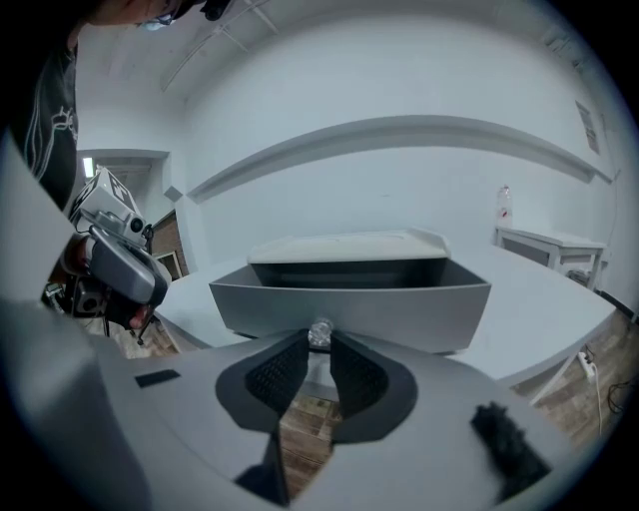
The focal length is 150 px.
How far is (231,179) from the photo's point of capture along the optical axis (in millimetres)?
1338

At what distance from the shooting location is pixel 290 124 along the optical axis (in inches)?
34.81

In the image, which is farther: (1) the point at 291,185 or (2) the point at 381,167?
(1) the point at 291,185

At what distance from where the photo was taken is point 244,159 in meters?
1.074

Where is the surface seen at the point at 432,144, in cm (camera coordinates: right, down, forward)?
(76.8, -75.0, 74.9)

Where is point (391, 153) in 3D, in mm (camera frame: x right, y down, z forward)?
(490, -691, 863)

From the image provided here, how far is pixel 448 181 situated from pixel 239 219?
5.992 feet

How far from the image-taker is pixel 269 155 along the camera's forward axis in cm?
109.5

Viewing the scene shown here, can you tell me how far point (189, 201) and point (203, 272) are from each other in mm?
1843

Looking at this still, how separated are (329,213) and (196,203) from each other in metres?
1.797

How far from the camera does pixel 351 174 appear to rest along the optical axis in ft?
3.244

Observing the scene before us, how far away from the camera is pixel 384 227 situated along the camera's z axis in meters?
1.006

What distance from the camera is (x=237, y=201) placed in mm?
1377

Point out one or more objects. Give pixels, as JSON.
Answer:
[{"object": "small shiny round knob", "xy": [320, 332]}]

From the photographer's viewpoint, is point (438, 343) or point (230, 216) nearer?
point (438, 343)

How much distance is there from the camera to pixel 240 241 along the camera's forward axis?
4.887ft

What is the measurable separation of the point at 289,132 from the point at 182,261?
2.698 metres

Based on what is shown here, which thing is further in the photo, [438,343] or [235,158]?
[235,158]
